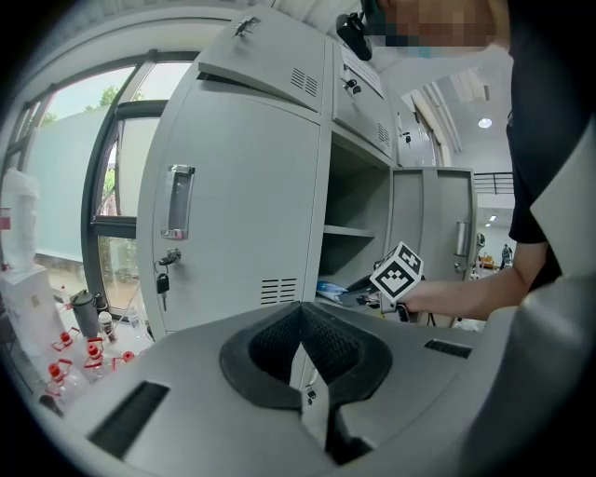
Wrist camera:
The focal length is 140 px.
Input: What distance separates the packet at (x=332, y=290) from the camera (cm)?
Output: 35.3 cm
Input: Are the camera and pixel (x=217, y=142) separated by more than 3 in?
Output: yes
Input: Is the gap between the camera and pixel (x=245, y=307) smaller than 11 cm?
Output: no
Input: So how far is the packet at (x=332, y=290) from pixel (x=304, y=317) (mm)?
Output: 286 mm
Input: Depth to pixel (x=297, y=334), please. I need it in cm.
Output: 9.1 cm
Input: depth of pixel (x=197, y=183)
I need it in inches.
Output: 6.8 in
